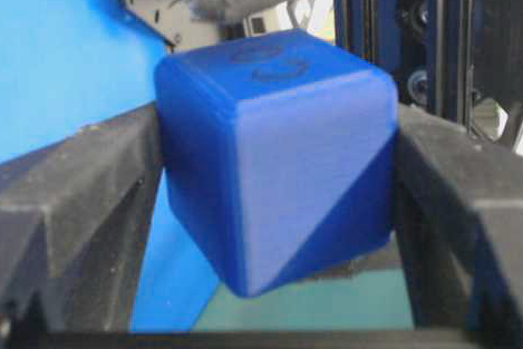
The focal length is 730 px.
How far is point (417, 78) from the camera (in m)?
0.200
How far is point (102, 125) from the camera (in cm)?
13.8
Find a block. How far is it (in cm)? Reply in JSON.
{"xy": [277, 165], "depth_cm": 13.0}
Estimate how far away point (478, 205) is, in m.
0.099
